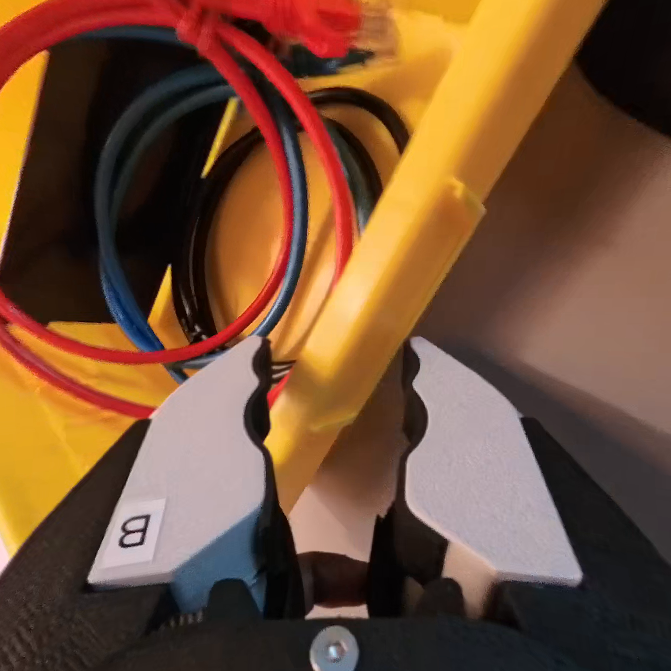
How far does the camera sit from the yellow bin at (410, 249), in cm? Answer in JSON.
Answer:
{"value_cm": 10.6}
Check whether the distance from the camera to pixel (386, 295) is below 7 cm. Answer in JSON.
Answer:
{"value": false}
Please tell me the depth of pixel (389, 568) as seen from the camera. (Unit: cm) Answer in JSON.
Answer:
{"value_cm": 15.0}
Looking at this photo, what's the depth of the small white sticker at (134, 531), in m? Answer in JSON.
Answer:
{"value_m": 0.065}
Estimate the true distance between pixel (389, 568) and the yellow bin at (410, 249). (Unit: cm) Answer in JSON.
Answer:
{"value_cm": 12.1}
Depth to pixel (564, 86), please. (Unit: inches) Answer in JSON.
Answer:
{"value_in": 5.4}
